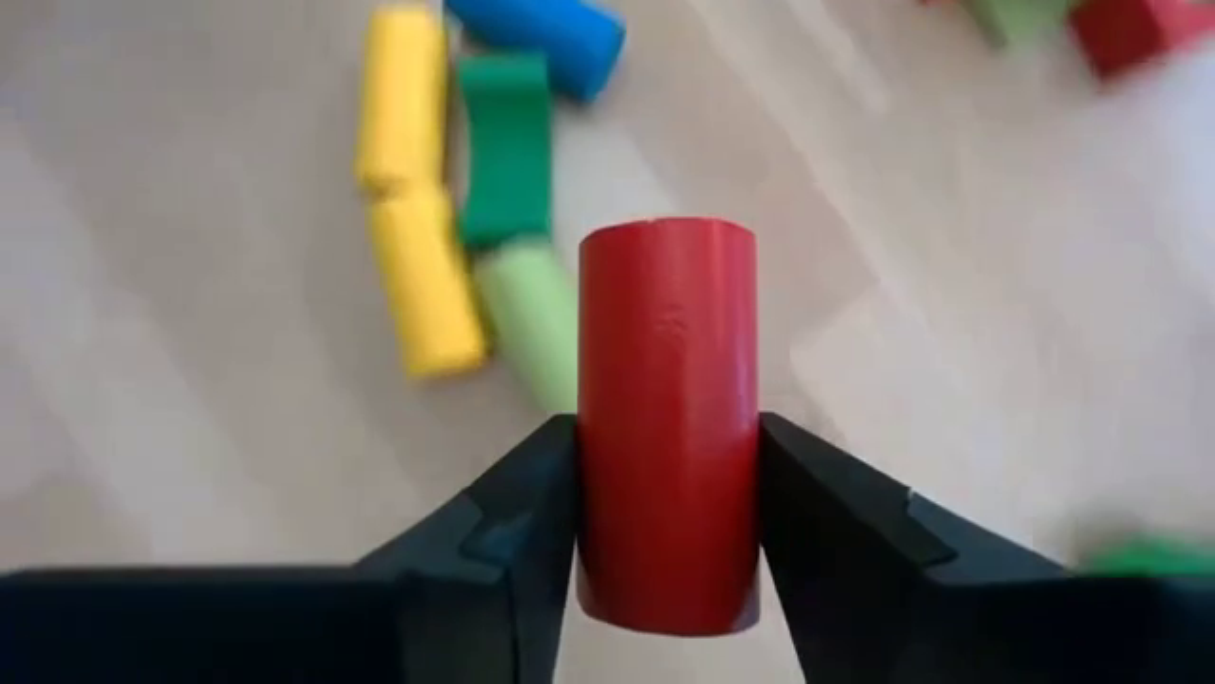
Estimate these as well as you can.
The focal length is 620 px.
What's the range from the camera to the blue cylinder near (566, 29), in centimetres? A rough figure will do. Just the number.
21
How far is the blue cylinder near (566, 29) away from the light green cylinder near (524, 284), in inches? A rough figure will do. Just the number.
3
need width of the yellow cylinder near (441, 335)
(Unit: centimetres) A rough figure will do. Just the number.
3
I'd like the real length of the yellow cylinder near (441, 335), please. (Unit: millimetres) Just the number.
63
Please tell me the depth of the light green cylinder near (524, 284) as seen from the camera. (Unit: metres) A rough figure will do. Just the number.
0.21
